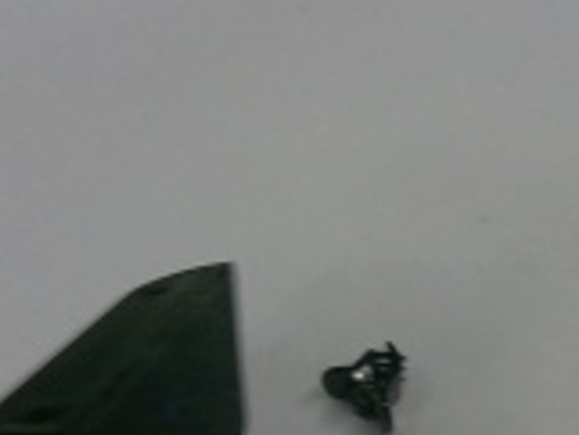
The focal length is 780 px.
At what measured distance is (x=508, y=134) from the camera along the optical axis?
0.639ft

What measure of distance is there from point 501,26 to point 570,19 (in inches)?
0.86

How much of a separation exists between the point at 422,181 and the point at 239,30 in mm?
77

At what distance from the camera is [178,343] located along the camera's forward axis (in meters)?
0.082

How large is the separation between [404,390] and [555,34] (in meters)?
0.128

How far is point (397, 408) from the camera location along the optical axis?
146mm

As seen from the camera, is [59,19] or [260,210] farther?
[59,19]

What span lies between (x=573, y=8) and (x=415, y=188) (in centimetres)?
9.2

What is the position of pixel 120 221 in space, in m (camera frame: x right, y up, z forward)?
(-0.036, -0.001, 0.185)

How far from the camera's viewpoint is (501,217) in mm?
176

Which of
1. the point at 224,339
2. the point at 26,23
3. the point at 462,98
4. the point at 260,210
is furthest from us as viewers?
the point at 26,23

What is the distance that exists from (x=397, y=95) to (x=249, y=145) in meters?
0.041

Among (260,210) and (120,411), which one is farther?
(260,210)

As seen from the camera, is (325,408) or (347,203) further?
(347,203)

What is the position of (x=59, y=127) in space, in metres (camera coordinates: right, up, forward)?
(-0.053, 0.021, 0.208)

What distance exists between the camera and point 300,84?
213 millimetres

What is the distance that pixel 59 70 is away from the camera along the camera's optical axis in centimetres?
22.4

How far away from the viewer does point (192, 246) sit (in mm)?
179

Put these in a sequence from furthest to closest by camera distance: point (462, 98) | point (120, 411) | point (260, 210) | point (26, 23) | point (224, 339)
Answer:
1. point (26, 23)
2. point (462, 98)
3. point (260, 210)
4. point (224, 339)
5. point (120, 411)

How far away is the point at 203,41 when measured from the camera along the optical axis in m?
0.228

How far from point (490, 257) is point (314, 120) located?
61 millimetres

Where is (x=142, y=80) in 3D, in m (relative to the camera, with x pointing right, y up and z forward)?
(-0.036, 0.035, 0.219)

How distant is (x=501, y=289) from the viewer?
0.162m
